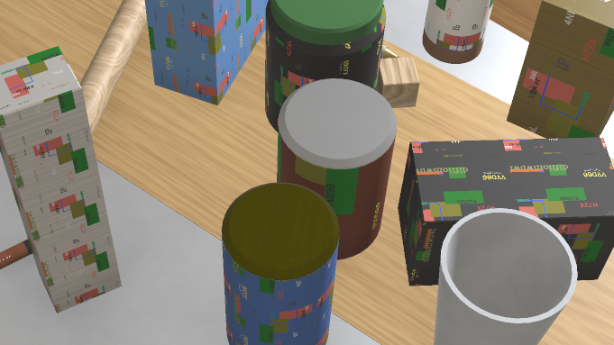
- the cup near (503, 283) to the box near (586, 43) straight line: 179 mm
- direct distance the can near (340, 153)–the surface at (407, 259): 116 mm
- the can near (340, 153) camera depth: 610 mm
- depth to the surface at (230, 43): 755 mm
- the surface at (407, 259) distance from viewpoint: 688 mm
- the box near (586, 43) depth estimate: 685 mm
